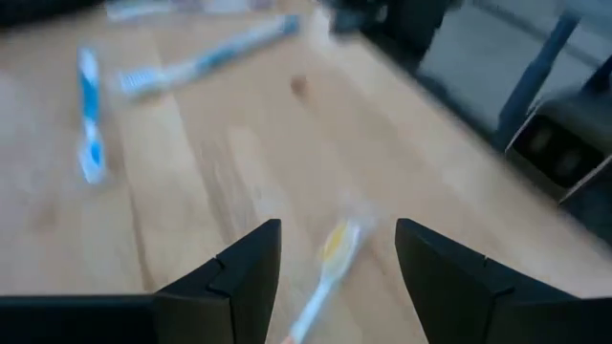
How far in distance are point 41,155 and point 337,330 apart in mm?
253

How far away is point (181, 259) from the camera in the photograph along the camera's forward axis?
7.03 inches

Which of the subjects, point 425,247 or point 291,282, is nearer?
point 425,247

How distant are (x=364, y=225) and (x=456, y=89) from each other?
0.150 metres

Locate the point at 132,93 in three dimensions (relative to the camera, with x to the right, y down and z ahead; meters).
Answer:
(-0.158, -0.074, 0.276)

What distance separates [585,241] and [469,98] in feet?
0.413

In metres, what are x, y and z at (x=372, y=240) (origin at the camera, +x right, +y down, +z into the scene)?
(0.037, 0.038, 0.179)

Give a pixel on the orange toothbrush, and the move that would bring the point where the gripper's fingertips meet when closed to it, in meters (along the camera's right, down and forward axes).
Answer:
[323,272], offset (-0.002, 0.034, 0.060)

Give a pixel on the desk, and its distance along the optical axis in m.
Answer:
(191, 191), 0.208 m

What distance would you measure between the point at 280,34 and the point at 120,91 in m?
0.162

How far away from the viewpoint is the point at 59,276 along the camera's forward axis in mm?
176

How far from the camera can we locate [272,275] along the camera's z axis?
9.1 cm

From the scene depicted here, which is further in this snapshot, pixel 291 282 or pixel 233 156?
pixel 233 156

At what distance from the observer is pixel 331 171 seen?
0.211 m

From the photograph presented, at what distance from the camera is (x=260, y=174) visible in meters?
0.213

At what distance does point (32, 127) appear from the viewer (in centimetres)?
25.6

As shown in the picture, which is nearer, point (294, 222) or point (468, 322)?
point (468, 322)

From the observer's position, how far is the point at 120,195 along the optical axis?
0.685ft

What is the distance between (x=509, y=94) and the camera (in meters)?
0.247
